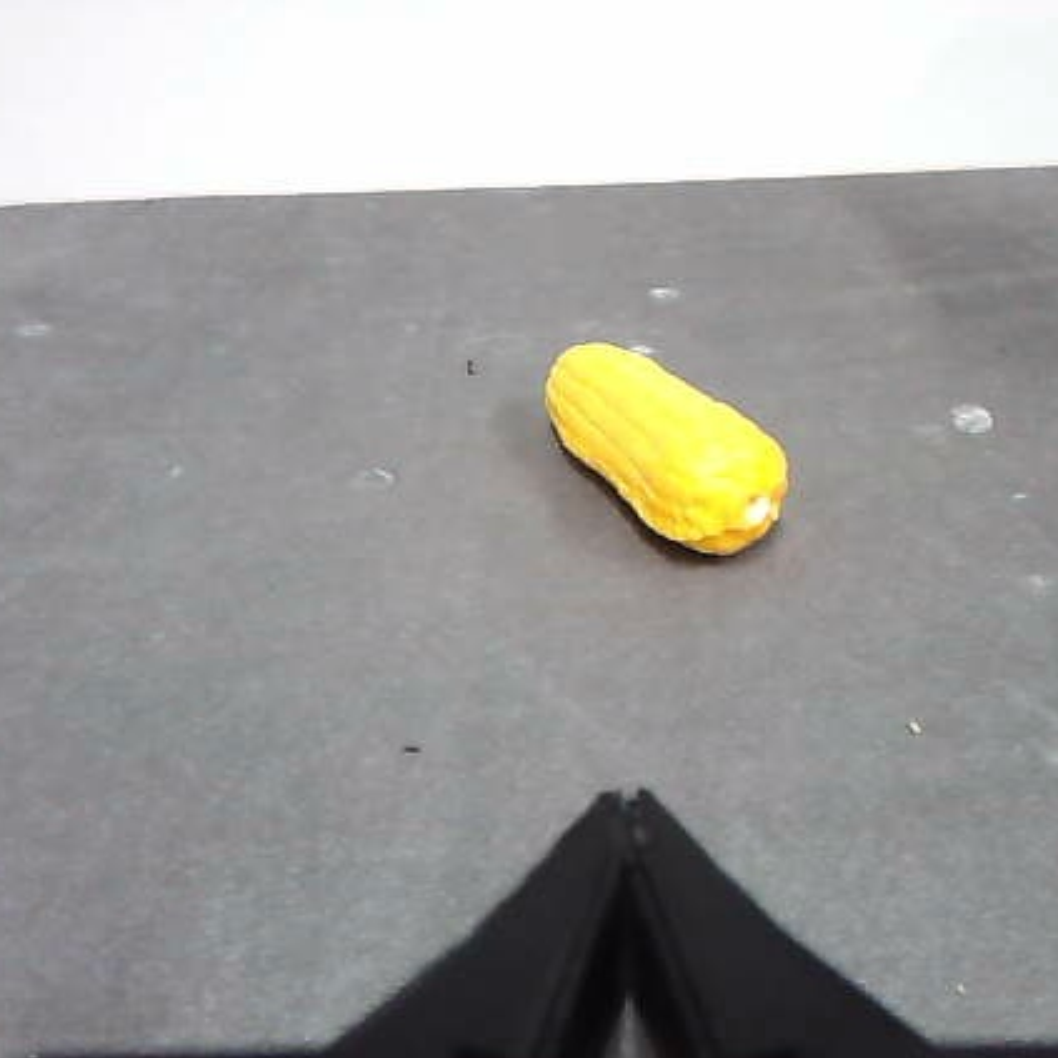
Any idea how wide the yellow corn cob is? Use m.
0.046 metres.

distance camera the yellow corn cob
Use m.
0.359 metres.

